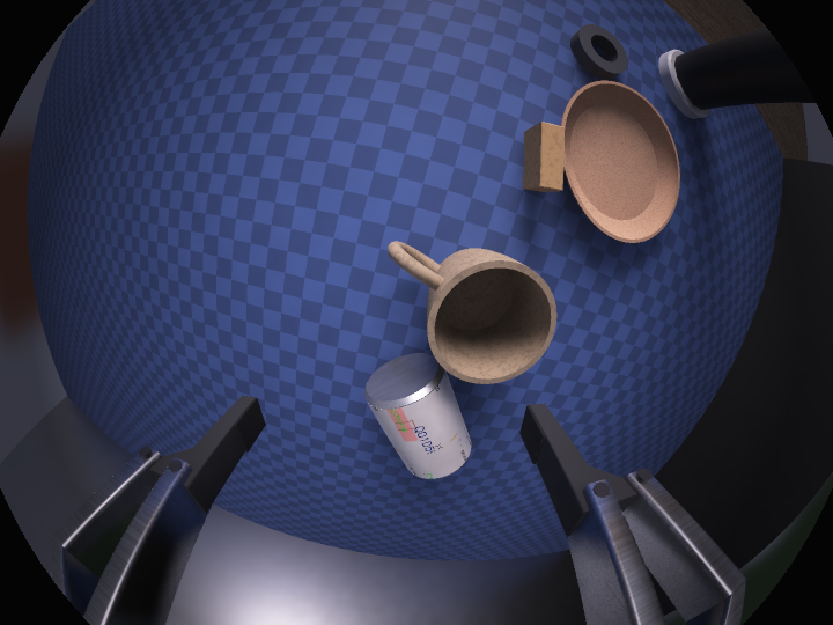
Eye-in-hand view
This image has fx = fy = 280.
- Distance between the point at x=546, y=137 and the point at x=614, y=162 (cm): 10.0 centimeters
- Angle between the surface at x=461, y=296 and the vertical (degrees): 90 degrees
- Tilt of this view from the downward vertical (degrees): 22 degrees
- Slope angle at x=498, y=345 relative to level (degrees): 87 degrees
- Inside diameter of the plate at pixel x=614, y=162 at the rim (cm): 15.1 centimeters
